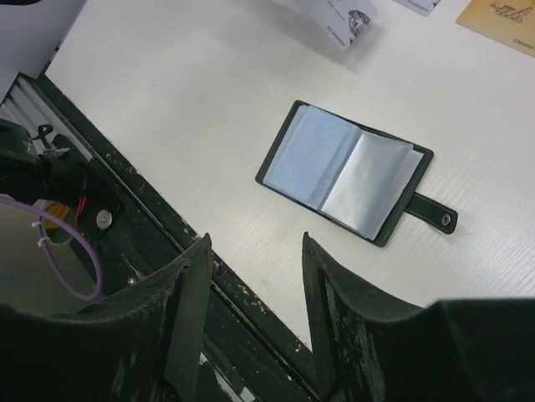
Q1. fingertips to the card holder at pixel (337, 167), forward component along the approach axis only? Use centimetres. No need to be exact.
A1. 16 cm in the pointing direction.

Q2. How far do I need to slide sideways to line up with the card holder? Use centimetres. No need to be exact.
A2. About 8 cm right.

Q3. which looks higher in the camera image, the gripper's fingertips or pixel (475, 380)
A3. The gripper's fingertips are higher in the camera image.

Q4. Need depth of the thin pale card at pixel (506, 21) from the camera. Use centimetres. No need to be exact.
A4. It's roughly 30 cm from the lens.

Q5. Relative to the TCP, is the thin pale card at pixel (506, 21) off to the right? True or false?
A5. true

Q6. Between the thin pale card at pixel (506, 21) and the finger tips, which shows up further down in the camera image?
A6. The finger tips are further down in the camera image.

